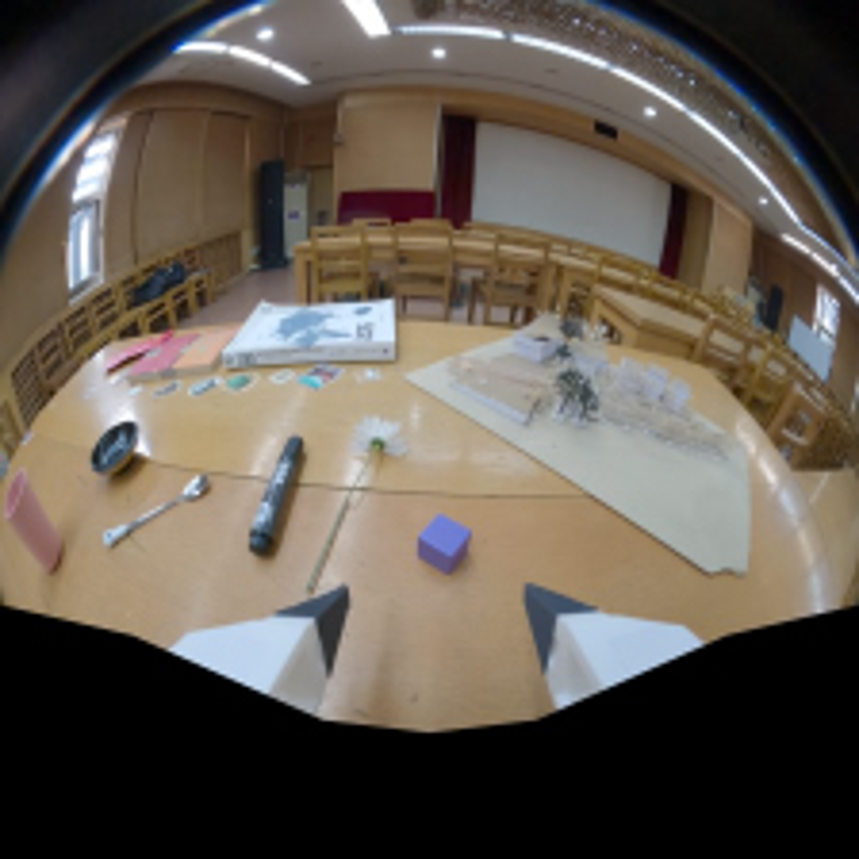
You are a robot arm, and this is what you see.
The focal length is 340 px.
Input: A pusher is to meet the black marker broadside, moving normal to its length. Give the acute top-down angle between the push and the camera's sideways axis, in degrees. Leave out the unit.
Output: 4
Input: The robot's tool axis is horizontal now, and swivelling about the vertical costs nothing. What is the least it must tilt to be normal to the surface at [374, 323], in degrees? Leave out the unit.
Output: 88
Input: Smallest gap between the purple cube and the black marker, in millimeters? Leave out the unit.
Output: 115
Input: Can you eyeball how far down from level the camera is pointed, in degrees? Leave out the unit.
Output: 38
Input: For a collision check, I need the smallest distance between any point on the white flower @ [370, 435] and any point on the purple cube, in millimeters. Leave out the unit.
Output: 105
